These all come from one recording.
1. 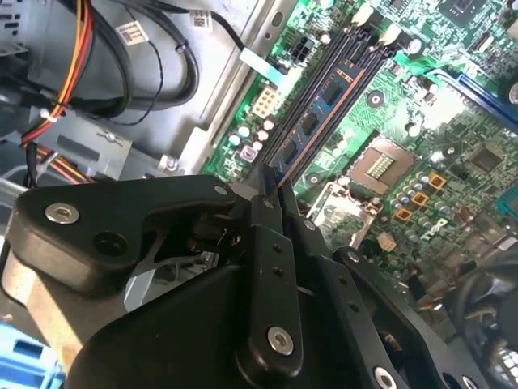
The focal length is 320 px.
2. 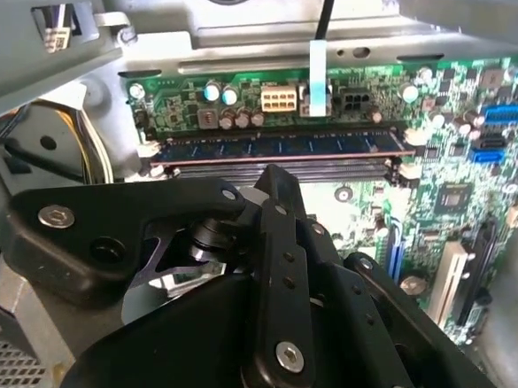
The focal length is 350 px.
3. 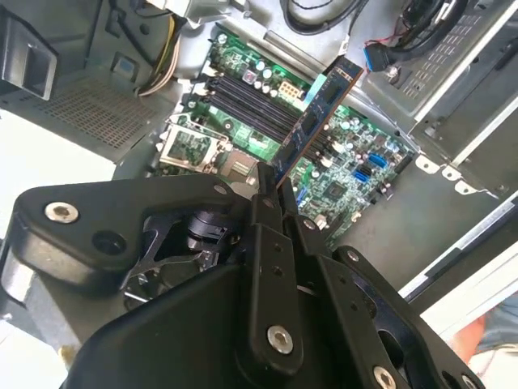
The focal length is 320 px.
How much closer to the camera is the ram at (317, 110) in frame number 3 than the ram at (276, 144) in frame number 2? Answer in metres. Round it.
0.05 m

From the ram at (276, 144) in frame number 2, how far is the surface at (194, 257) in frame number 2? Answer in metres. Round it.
About 0.10 m

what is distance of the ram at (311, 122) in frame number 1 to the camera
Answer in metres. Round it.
About 0.23 m

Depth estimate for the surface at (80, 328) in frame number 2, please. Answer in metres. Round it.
About 0.06 m

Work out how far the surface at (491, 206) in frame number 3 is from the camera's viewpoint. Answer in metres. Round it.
About 0.24 m

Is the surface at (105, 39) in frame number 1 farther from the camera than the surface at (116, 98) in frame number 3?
No

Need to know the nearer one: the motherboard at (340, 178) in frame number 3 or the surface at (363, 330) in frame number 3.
The surface at (363, 330) in frame number 3

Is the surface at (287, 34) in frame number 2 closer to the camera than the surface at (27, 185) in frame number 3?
Yes

